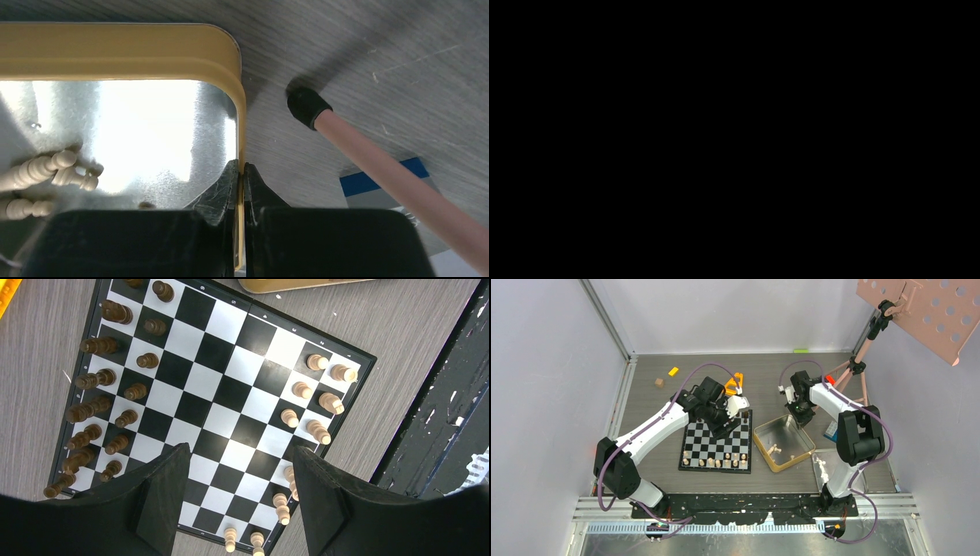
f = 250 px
[request] Right or left: which way to slide the gripper toward the gold tin at (x=115, y=52)?
[reply] Going by the photo, left.
[request] Whether the pink tripod leg at (x=392, y=184) is to the gripper's right.
[reply] Yes.
[request] how far till the fingertips are even with the gold tin at (x=115, y=52)
A rough figure will do.
[reply] That'd be 14 mm.
